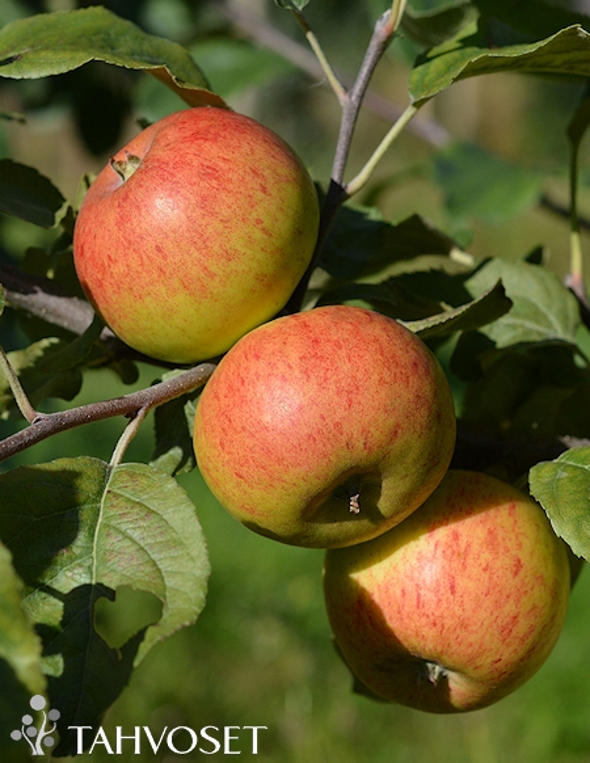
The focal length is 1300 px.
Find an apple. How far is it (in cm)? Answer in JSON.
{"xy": [325, 426], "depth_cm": 34.1}
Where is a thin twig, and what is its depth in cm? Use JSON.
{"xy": [359, 93], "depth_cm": 39.6}
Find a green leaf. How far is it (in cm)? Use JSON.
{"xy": [376, 243], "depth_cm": 43.1}
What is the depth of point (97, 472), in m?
0.360
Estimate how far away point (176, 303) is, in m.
0.361
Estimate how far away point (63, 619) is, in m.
0.342
